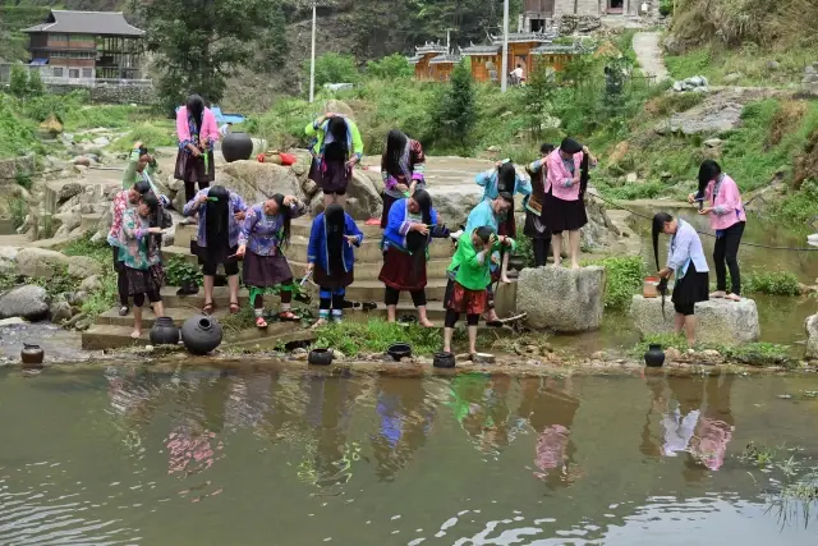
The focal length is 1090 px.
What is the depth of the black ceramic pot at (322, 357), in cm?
993.8
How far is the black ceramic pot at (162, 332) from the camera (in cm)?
1034.4
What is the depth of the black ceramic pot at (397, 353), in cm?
1011.7
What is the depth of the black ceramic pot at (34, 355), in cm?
1008.6
